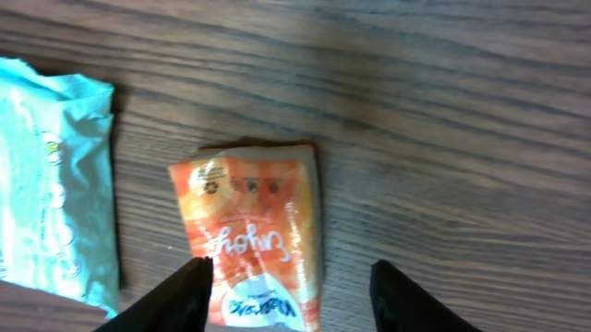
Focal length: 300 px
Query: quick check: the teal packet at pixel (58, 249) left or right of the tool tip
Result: left
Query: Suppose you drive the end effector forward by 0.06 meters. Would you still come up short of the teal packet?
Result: No
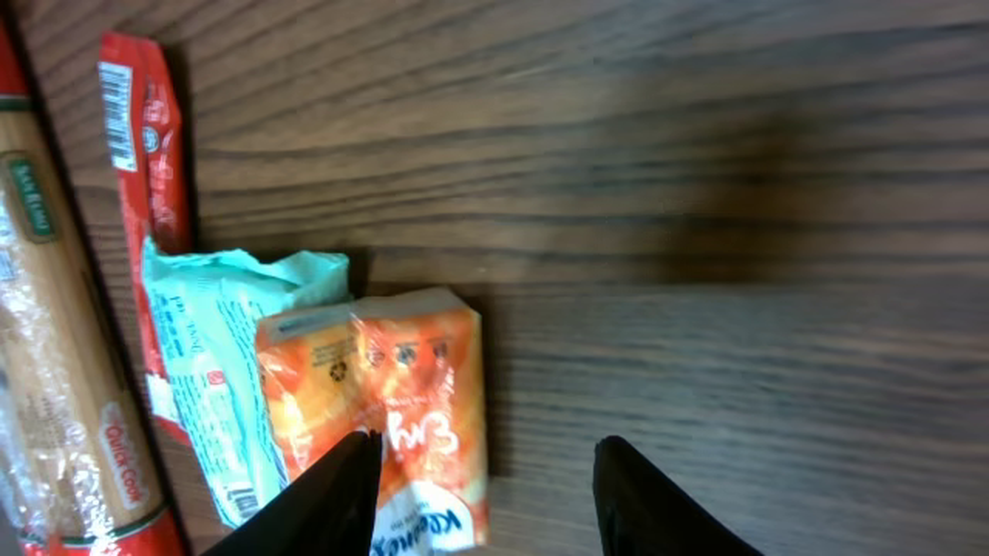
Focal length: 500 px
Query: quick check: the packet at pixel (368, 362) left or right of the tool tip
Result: left
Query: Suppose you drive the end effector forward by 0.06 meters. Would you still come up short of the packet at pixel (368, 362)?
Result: No
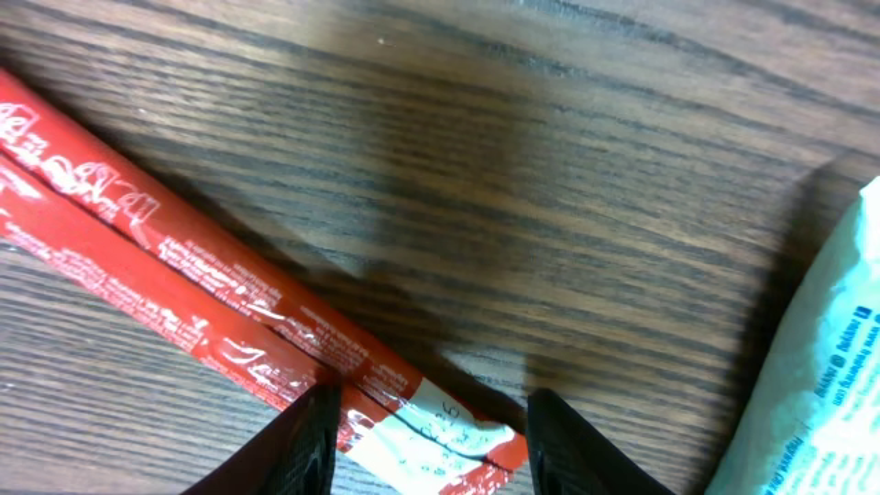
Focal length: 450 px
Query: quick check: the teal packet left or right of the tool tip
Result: right
